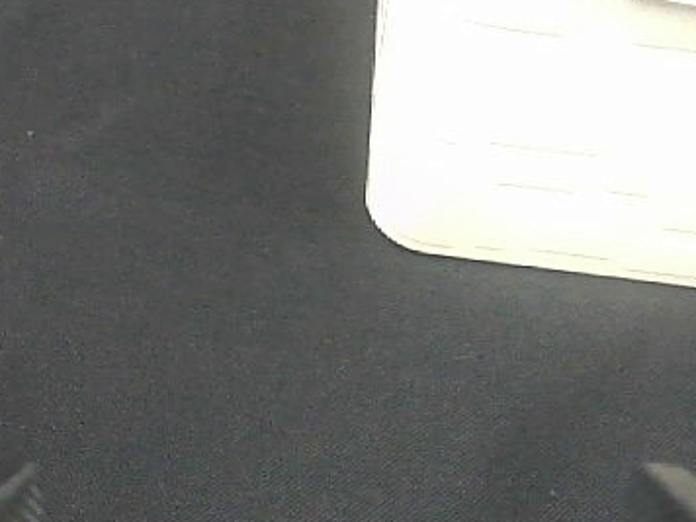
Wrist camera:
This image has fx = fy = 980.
**What distance is the white bin @ (628, 102) from the camera at?**
The depth is 0.379 metres.

**Which has the larger depth value, the point at (386, 141) or the point at (333, 94)?**
The farther one is the point at (333, 94).

**what depth is the point at (528, 378) at**
Roughly 0.428 metres from the viewpoint.

**Camera distance of the point at (18, 296)?**
Close to 0.424 metres.

**I need to know which is nearer the camera, the point at (452, 24) or the point at (212, 227).**
Pretty sure it's the point at (452, 24).

**The point at (622, 235) is how far from the camera?**
It's 0.446 metres away.

